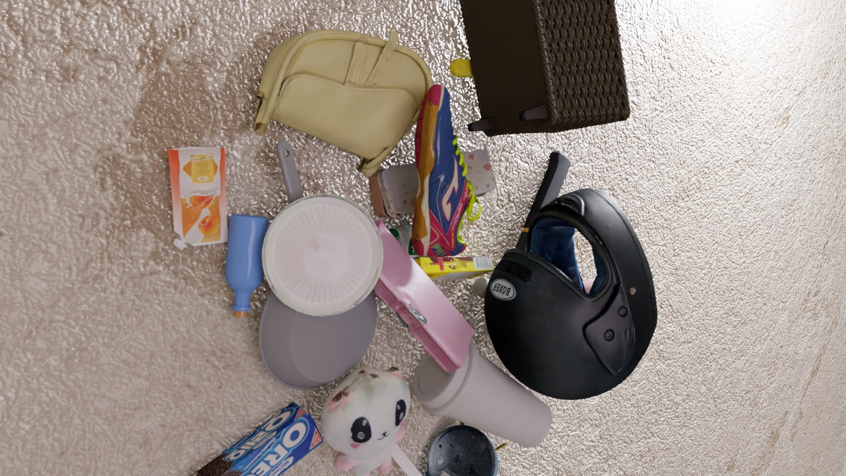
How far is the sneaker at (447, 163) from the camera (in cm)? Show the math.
Opposite edges: (442, 85), (436, 256)
True span across the line of sight ~ 24.2 cm
Apparent span = sqrt((442 - 436)**2 + (256 - 85)**2) = 171 px
Focal length ~ 610 px
Depth = focal length * true span / apparent span = 610 * 24.2 / 171 = 86.3 cm
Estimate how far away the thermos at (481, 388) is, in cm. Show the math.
Opposite edges: (415, 368), (551, 413)
True span across the line of sight ~ 23.3 cm
Apparent span = sqrt((551 - 415)**2 + (413 - 368)**2) = 143 px
Depth = focal length * true span / apparent span = 610 * 23.3 / 143 = 99.4 cm
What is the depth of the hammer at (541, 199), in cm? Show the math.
Opposite edges: (565, 156), (481, 297)
True span across the line of sight ~ 29.9 cm
Apparent span = sqrt((565 - 481)**2 + (297 - 156)**2) = 164 px
Depth = focal length * true span / apparent span = 610 * 29.9 / 164 = 111.2 cm
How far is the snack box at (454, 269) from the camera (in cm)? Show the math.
Opposite edges: (421, 268), (493, 268)
True span across the line of sight ~ 11.7 cm
Apparent span = 493 - 421 = 72 px
Depth = focal length * true span / apparent span = 610 * 11.7 / 72 = 99.1 cm
